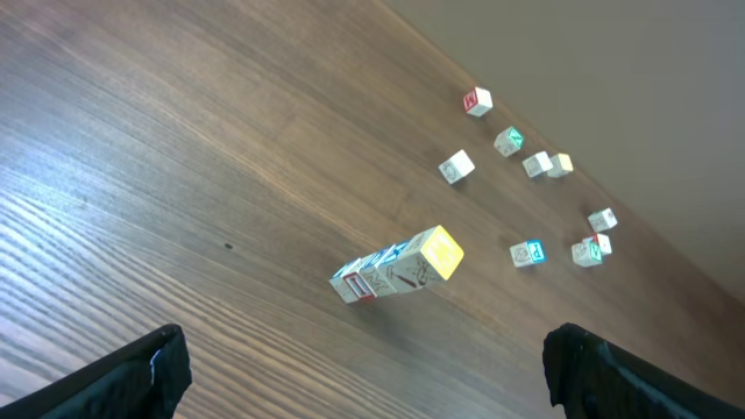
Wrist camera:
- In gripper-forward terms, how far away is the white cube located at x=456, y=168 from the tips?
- The white cube located at x=456, y=168 is 396 millimeters ahead.
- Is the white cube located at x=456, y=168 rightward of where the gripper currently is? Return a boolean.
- true
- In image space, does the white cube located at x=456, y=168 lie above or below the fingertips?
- The white cube located at x=456, y=168 appears above the fingertips in the shot.
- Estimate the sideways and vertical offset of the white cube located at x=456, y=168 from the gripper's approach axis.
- It's 108 millimeters to the right and 95 millimeters down in the gripper's frame.
